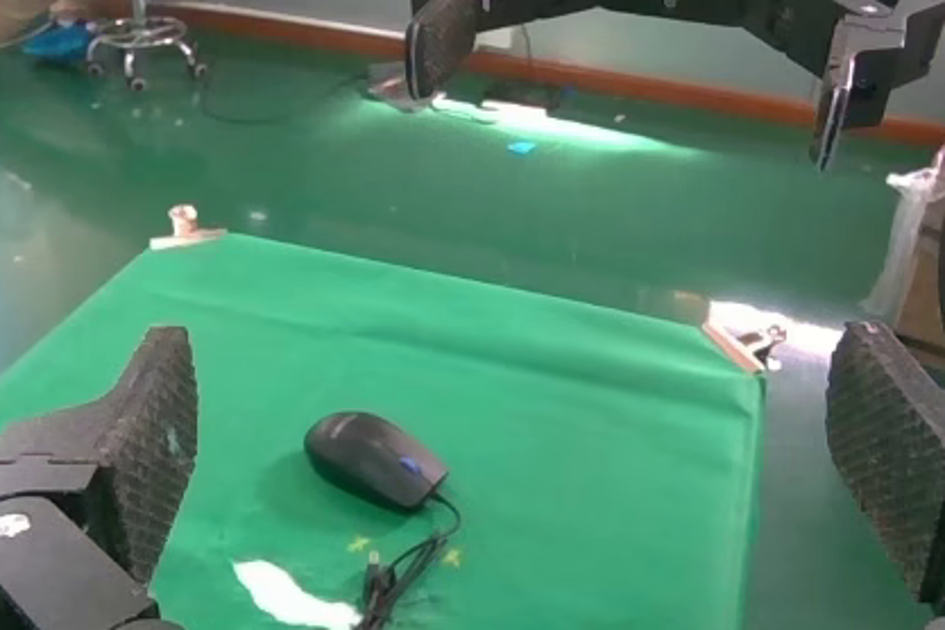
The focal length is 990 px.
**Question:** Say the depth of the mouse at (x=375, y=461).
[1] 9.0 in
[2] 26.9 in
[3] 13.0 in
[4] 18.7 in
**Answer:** 2

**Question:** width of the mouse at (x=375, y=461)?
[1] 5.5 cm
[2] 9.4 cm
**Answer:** 1

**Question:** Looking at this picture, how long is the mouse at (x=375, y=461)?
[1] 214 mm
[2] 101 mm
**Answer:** 2

